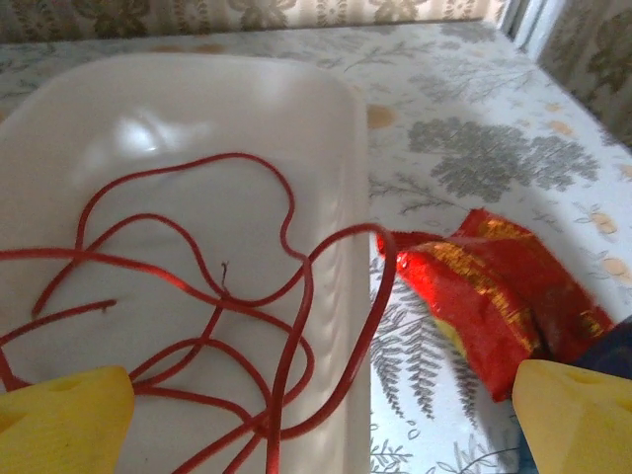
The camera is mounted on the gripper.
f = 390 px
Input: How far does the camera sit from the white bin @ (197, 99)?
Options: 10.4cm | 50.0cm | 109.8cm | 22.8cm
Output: 22.8cm
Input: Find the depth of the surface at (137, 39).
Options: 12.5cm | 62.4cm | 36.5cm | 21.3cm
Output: 36.5cm
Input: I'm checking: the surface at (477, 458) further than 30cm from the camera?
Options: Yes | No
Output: No
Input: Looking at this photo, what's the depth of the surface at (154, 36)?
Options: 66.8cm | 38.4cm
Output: 38.4cm
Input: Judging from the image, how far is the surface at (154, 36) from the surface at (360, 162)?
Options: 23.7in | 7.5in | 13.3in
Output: 13.3in
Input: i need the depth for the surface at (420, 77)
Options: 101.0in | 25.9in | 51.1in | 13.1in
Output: 13.1in
